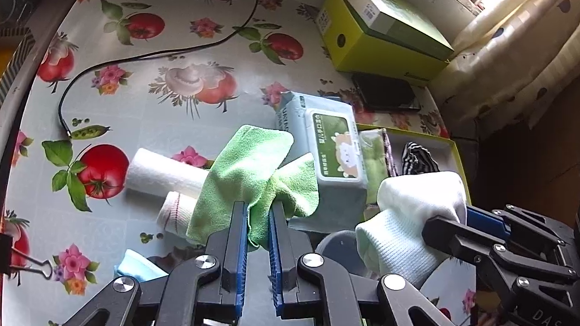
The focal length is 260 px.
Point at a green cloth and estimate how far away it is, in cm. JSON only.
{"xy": [245, 173], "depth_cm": 12.5}
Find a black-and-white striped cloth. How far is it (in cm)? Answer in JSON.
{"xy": [417, 161], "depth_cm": 35.7}
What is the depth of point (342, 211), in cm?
28.4
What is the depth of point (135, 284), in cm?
6.6
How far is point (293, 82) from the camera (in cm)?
40.6
